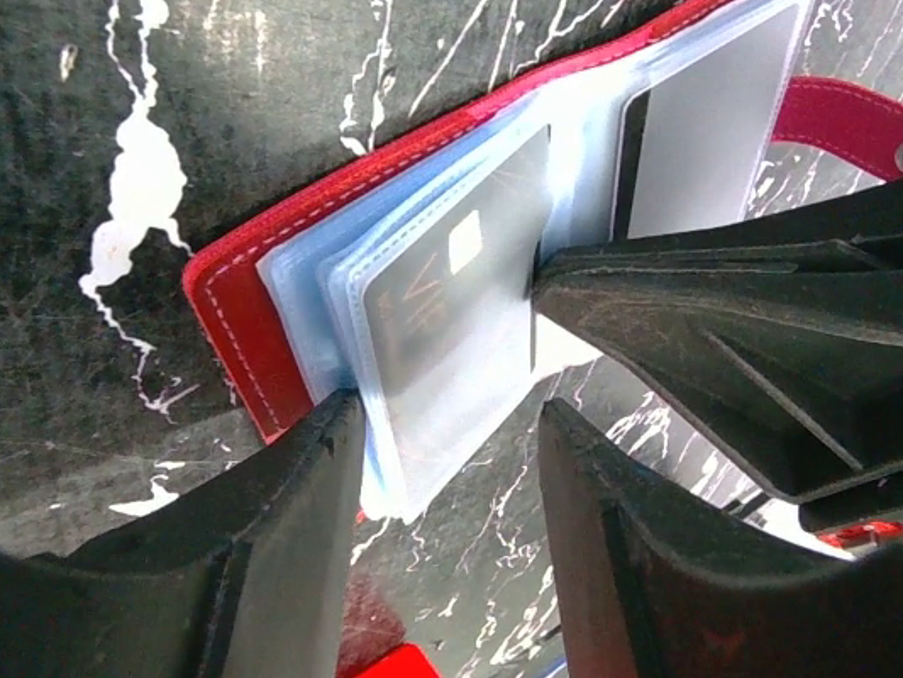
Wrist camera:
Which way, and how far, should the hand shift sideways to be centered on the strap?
Right: 0.100 m.

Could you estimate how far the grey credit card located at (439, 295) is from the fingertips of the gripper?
0.023 m.

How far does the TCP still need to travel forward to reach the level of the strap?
0.077 m.

